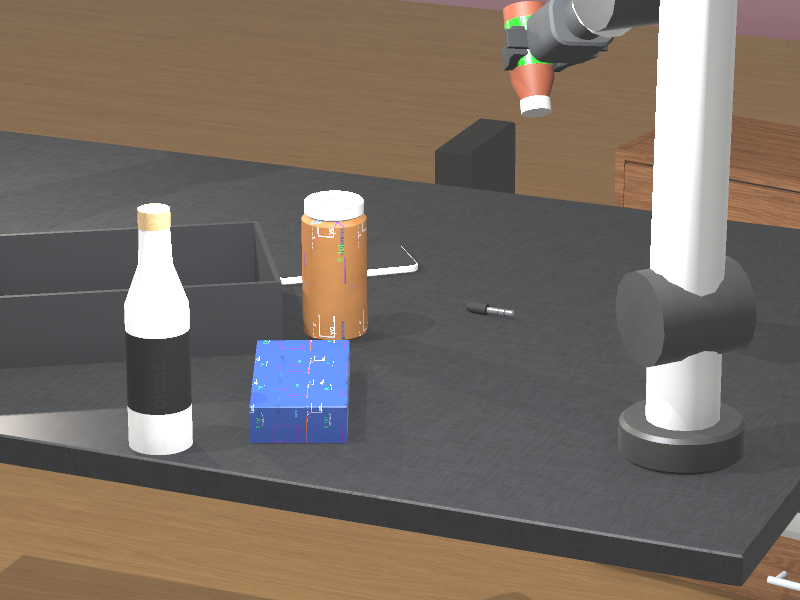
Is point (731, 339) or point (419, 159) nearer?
point (731, 339)

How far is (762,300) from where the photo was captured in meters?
3.35

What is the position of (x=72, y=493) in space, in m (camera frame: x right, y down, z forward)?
(-0.516, 0.305, 5.003)

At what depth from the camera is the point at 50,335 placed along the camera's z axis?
3160 mm

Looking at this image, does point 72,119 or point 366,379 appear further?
point 72,119

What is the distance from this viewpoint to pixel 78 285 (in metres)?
3.35

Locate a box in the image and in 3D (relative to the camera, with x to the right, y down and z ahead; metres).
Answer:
[300,392], at (-0.094, 0.087, 2.998)

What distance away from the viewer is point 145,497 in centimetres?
498.7

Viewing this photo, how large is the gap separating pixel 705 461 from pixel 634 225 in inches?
28.71

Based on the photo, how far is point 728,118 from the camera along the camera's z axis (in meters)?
2.82

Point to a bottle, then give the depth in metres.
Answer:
(157, 343), 2.913 metres

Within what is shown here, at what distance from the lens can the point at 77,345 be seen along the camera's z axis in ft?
10.39

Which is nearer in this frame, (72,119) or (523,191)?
(523,191)

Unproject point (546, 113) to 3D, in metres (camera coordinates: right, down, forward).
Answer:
(0.143, -0.182, 3.106)

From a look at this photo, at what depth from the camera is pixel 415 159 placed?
21.930ft

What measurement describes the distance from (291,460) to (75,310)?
341 millimetres

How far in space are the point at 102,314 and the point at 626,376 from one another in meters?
0.52

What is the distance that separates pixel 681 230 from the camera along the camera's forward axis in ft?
9.33

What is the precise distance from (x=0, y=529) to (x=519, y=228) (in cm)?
155.5
